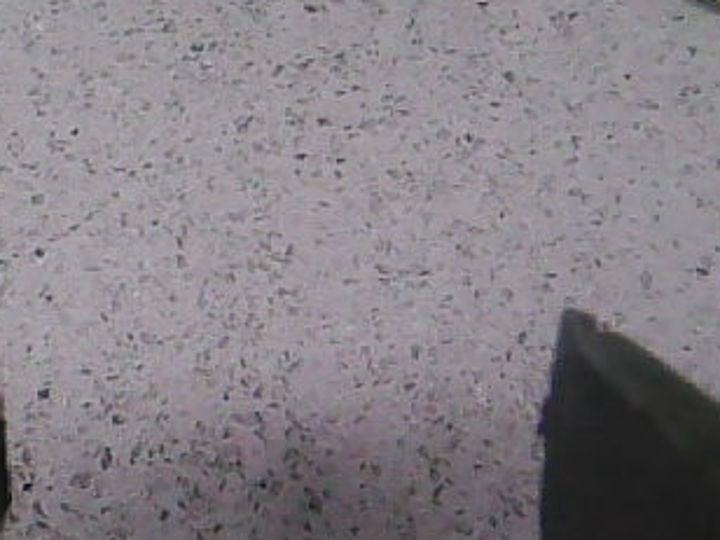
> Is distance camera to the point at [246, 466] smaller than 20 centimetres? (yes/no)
no
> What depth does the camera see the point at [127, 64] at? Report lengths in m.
0.279 metres
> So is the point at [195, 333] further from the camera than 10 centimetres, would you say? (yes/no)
yes
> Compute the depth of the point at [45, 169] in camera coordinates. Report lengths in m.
0.266 metres
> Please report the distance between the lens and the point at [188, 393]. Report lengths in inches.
9.8 inches
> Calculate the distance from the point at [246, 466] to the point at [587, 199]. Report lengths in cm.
10.1 centimetres
